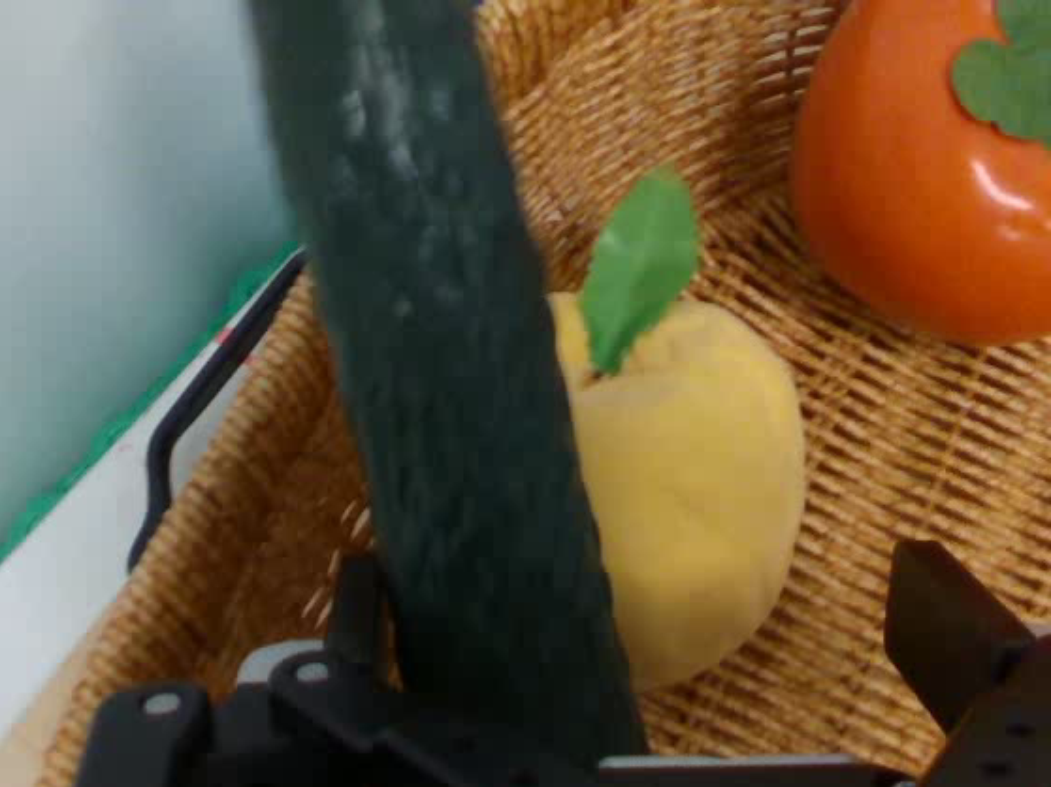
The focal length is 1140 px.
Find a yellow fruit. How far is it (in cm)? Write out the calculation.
Position in the image: (694, 433)
Edges: (665, 318), (734, 648)
Size in the image = sqrt((734 - 665)**2 + (648 - 318)**2) = 337 px
Real size ~ 6.3 cm
Depth = focal length * real size / size in the image = 1140 * 6.3 / 337 = 21.3 cm
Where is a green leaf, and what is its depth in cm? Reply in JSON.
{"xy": [646, 249], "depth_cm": 20.9}
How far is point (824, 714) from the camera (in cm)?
25.6
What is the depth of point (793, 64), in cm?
28.5
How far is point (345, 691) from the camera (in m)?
0.131
